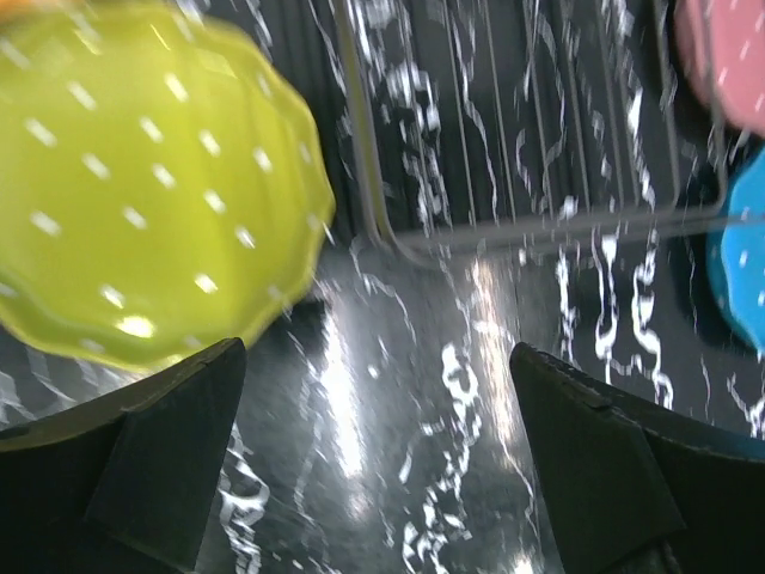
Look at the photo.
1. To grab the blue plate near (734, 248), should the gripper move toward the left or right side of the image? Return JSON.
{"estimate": "right"}
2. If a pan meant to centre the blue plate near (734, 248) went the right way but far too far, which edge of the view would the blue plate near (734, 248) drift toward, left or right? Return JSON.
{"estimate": "left"}
